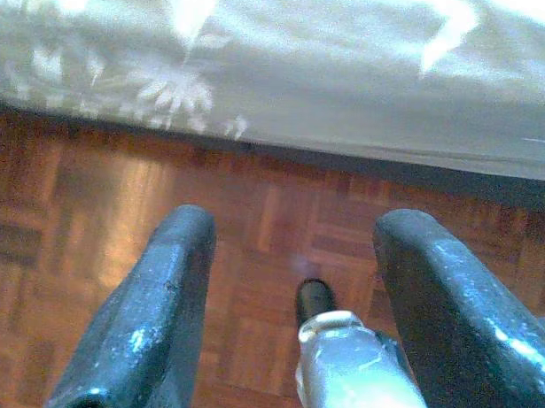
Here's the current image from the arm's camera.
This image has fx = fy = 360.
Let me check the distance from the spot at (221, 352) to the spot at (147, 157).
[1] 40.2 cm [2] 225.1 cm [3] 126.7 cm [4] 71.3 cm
1
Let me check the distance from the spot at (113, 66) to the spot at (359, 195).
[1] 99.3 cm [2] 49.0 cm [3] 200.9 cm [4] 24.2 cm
2
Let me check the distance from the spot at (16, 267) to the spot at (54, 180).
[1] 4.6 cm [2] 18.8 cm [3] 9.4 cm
2
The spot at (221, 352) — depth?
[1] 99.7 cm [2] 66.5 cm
2
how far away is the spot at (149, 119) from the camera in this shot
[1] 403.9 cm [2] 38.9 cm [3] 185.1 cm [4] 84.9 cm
2
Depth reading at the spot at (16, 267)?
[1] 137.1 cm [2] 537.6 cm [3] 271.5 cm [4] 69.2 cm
4
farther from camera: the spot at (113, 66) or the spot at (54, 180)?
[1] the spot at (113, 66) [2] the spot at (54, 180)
2
